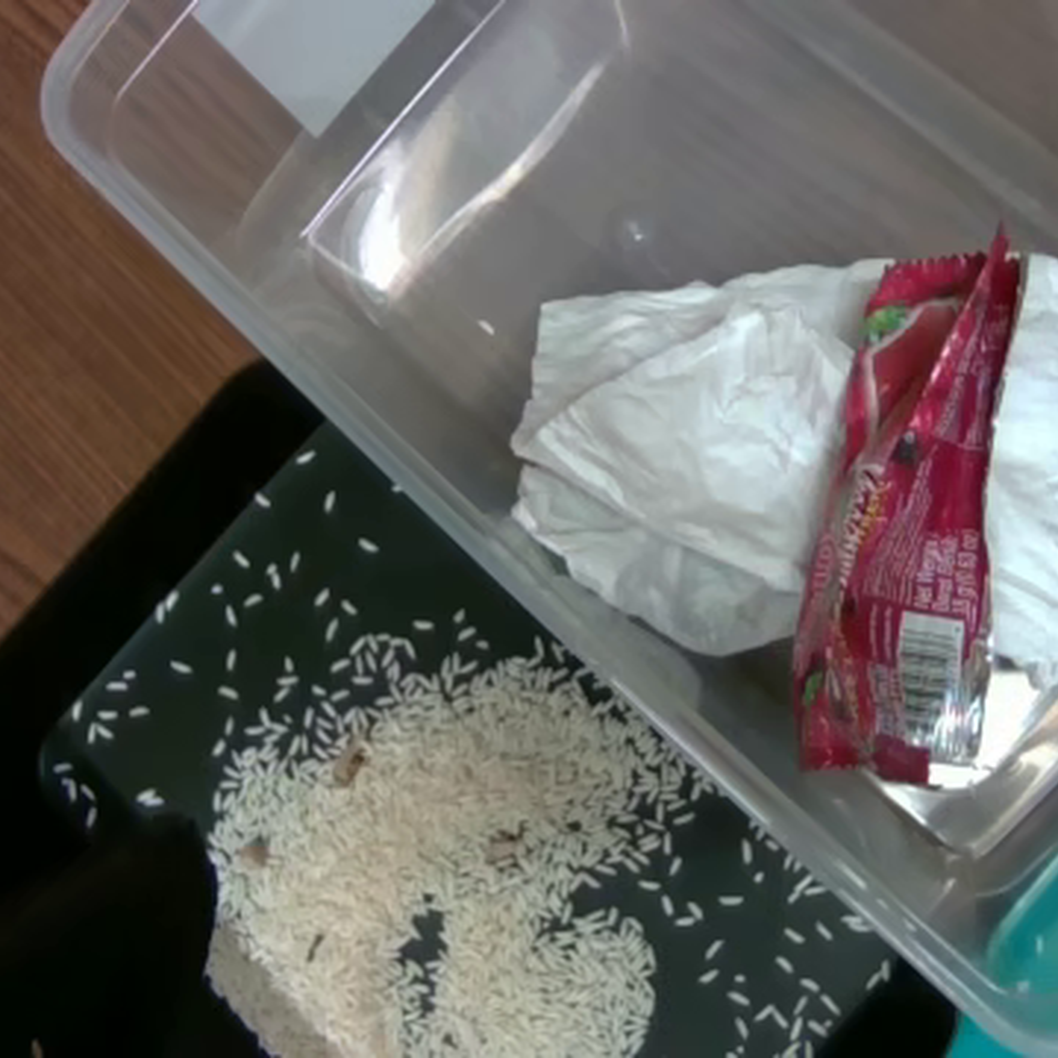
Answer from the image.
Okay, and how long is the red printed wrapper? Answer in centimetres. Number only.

12.8

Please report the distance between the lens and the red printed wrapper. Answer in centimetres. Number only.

24.0

